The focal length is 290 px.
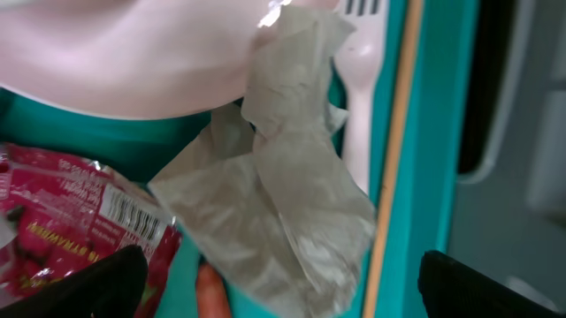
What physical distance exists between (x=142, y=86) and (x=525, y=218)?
0.558 feet

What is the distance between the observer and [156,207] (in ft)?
0.424

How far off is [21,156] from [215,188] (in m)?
0.096

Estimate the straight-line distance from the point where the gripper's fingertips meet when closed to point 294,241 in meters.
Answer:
0.008

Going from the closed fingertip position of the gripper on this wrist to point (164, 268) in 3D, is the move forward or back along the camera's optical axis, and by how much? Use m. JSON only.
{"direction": "forward", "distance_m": 0.038}

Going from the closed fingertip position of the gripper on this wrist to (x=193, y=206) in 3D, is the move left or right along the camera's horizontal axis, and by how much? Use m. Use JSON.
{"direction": "left", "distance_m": 0.030}

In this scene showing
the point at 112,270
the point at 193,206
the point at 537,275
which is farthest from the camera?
the point at 537,275

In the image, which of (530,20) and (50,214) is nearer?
(530,20)

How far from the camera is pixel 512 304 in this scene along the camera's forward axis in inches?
2.39

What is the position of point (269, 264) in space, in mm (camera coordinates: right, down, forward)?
(-5, 36, 99)

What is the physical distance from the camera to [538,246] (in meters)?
0.118

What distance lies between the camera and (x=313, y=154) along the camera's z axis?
0.364 ft

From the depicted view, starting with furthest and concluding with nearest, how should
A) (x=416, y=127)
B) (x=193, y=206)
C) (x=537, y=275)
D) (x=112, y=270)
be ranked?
(x=416, y=127), (x=537, y=275), (x=193, y=206), (x=112, y=270)

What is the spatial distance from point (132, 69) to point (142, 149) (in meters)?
0.040

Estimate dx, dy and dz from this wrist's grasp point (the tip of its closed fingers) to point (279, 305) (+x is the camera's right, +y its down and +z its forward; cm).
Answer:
(-0.1, 1.6, 0.3)

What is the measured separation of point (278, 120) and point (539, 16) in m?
0.104

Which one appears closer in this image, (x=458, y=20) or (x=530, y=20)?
(x=530, y=20)

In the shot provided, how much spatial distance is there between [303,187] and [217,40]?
0.071 meters

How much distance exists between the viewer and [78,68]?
113 millimetres

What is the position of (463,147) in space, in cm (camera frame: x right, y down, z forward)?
(9.2, -0.6, 14.6)

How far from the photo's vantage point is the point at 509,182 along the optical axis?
125 millimetres

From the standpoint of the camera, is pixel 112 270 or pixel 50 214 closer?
pixel 112 270

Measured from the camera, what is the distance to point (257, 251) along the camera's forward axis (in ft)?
0.326

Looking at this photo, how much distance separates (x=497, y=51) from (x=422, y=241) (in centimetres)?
11.0

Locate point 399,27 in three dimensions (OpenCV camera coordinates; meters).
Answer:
(0.055, -0.064, 0.137)

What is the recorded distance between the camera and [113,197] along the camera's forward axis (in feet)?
0.424

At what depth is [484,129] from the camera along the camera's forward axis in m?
0.133
